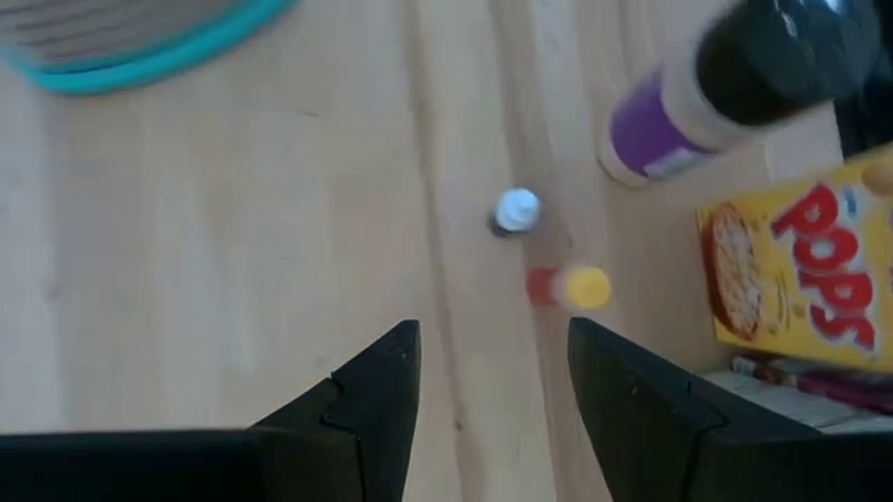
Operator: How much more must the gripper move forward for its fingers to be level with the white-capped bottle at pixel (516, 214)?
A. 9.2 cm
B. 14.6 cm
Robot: A.
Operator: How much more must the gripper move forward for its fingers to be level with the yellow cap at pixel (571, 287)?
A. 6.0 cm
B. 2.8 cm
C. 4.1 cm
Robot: A.
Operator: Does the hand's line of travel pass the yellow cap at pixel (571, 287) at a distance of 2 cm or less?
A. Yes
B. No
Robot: B.
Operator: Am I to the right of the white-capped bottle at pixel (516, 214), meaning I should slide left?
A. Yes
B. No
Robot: B.
